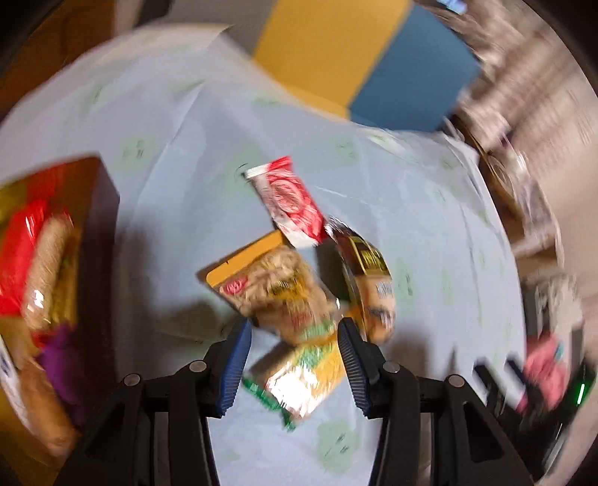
**Question:** Need the farther of the spot at (x=345, y=235) and the spot at (x=201, y=307) from the camera.
**Answer:** the spot at (x=345, y=235)

**Question:** The spot at (x=284, y=200) — depth?
**Answer:** about 197 mm

**Question:** Range to the spot at (x=110, y=216)?
**Answer:** about 139 mm

**Question:** I'd like the distance from the camera to the spot at (x=245, y=294).
**Answer:** about 150 mm

**Question:** Pick the nearer of the spot at (x=224, y=226) and the spot at (x=442, y=377).
**Answer:** the spot at (x=224, y=226)

**Question:** If you stretched a string from the spot at (x=224, y=226) straight to the spot at (x=245, y=294), how long would it be?
**Answer:** about 68 mm

**Question:** What distance is there between the spot at (x=345, y=235) and the spot at (x=284, y=200)?
**Answer:** about 63 mm

